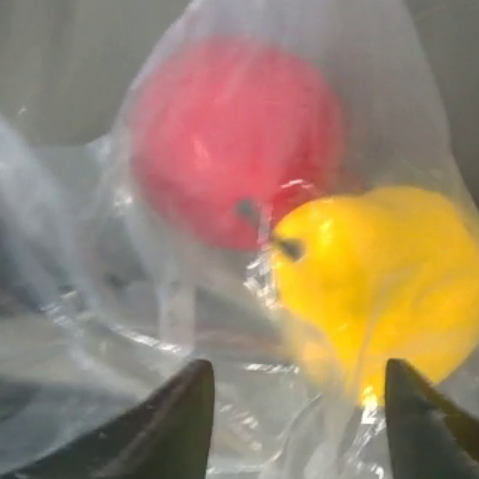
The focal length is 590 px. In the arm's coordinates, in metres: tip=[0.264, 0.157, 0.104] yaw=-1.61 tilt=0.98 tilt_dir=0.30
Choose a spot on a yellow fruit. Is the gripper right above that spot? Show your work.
Yellow fruit: pixel (388, 281)
Where the gripper would land: (349, 359)
Gap right in the image ~ 0.013 m
Gap up in the image ~ 0.024 m
Image right, in the arm's axes = (cos(yaw), sin(yaw)) = (cos(-1.61), sin(-1.61)) = (-0.039, -0.999)
Image up, in the arm's axes = (-sin(yaw), cos(yaw)) = (0.999, -0.039)
Move = gap right * image right + gap up * image up = 0.013 * (-0.039, -0.999) + 0.024 * (0.999, -0.039) = (0.023, -0.014) m
Target = tip + move = (0.264, 0.157) + (0.023, -0.014) = (0.287, 0.143) m
Distance to move = sqrt(0.023**2 + (-0.014)**2) = 0.027 m
Lined up (within 0.02 m)? 0.027 >= 0.02, so no
